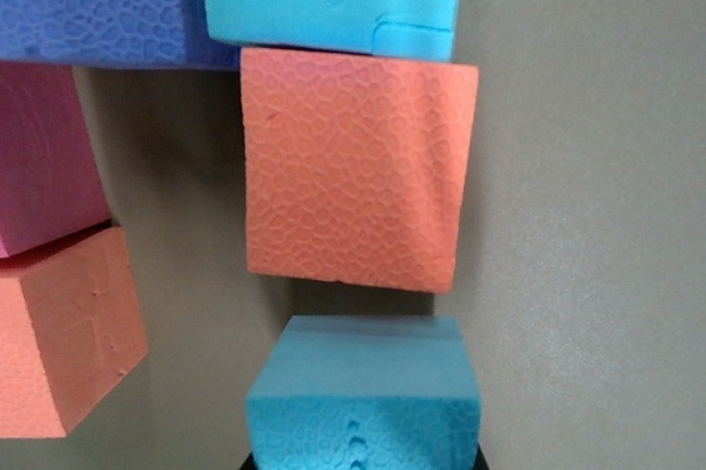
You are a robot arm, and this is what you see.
teleop here, will the orange block at (357, 141) fit between the pads at 70 mm open?
Options: No | Yes
Yes
Pick the farther one: the orange block at (357, 141) or the pink block at (49, 197).
Options: the pink block | the orange block
the pink block
